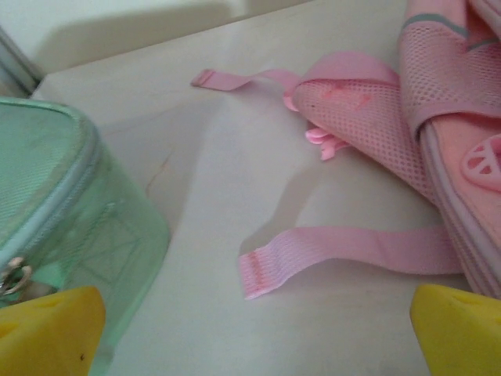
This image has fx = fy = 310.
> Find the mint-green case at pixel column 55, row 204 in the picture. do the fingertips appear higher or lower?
lower
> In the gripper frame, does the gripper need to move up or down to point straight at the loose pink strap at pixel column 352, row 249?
down
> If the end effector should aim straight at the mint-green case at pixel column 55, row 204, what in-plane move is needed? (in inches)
left: 3.2 inches; up: 0.5 inches
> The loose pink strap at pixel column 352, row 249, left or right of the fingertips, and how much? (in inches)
right: 2.0 inches
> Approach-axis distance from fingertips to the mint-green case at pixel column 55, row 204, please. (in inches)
1.6 inches
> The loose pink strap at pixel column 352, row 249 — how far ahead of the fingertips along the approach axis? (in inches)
2.4 inches
